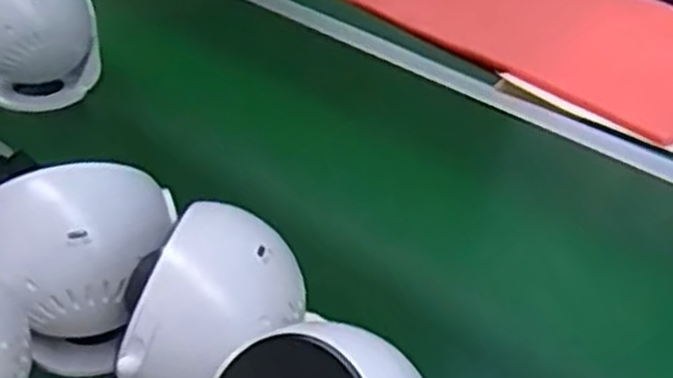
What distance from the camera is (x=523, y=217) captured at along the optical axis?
124.6 cm

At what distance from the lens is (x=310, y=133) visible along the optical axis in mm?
1010

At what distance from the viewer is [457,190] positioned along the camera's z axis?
124.6 centimetres

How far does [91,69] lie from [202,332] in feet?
1.557

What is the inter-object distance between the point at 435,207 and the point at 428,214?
0.016 m

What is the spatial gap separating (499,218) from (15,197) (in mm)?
913

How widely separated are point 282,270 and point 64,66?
45.6 centimetres

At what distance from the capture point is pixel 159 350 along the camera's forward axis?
393mm

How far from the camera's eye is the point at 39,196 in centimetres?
46.2

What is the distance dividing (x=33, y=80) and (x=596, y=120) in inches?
21.96

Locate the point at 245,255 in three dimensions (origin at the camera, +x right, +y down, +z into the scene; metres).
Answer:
(-0.045, 0.033, 0.404)

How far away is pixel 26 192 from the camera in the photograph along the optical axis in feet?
1.501

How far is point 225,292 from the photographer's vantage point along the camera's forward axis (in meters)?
0.394

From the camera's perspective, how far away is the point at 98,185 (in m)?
0.469

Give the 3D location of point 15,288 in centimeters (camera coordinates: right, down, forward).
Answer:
(-16.8, 5.2, 43.4)

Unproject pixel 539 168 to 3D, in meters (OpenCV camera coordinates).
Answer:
(0.307, -0.031, 1.196)

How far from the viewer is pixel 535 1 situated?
106.5cm
